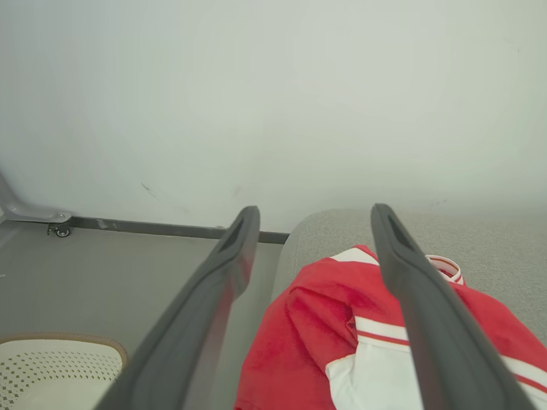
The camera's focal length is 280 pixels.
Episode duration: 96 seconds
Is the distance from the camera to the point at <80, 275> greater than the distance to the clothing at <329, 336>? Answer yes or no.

Yes

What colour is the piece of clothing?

Red and white

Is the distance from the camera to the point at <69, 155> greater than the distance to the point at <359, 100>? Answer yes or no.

Yes

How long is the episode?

The episode is 96 seconds long.

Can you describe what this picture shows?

Two gripper fingers reach towards a crumpled garment lying on a padded surface, with a perforated basket on the floor to the left and a plain wall behind.

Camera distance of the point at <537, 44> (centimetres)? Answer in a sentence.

Relative to the camera, the point at <537, 44> sits at a depth of 49.7 cm.

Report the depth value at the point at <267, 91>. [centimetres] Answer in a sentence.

The range from the camera to the point at <267, 91> is 66.2 cm.

